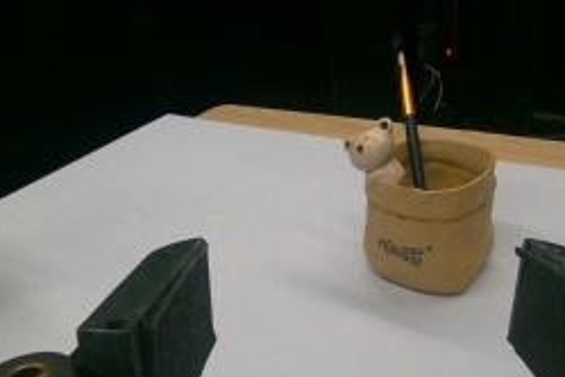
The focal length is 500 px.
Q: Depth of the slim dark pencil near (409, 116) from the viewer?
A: 31.9 cm
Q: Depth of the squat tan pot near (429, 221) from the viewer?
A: 28.1 cm
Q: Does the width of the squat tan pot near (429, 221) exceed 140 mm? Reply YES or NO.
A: NO
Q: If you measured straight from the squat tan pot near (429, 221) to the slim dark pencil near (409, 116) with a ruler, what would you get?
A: 8.0 cm
